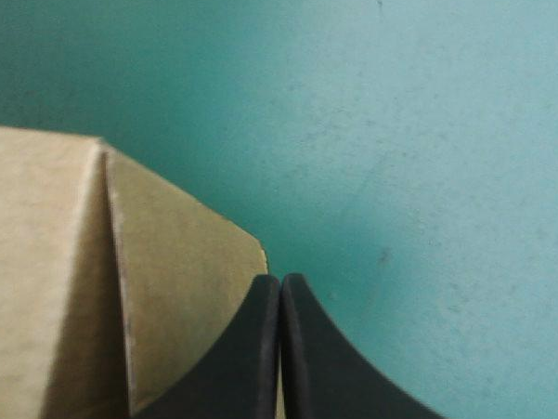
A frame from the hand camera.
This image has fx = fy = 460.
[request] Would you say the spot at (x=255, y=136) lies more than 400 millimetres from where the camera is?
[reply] Nope.
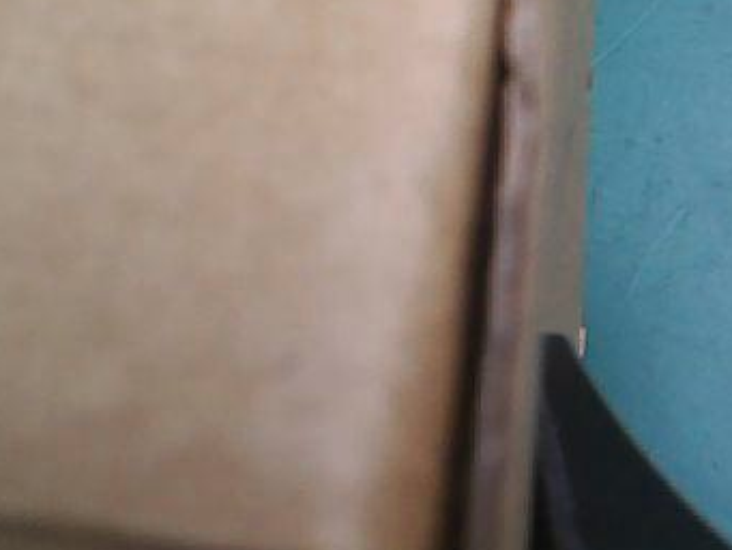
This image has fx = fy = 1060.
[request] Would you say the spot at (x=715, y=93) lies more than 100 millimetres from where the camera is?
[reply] Yep.
